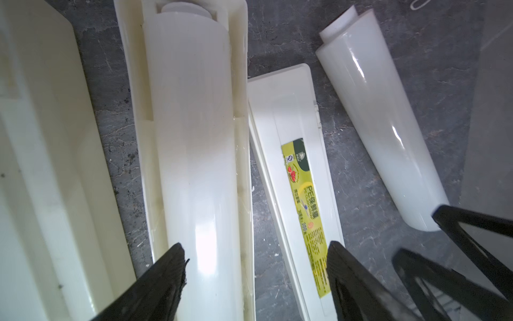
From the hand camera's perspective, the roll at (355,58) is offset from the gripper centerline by 8.6 centimetres up.
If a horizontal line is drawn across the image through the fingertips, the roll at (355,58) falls above it.
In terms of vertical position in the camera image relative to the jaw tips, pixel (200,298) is further down.
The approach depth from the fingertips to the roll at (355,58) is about 15.3 centimetres.
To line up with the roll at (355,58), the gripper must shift right.
